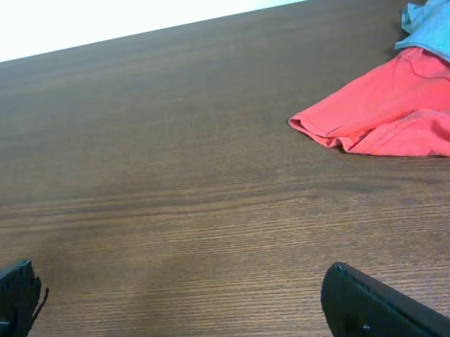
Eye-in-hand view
- For this image, determine the depth of the blue cloth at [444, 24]. Measure in meters. Reply in plain English.
- Maybe 0.347 meters.
- I need to center on the blue cloth. Shift left or right? Reply in plain English.
- For the blue cloth, it's right.
- How much should the hand move up or down, in its own frame, to line up with the blue cloth in meters? Reply in plain English.
- Offset is 0.070 meters up.
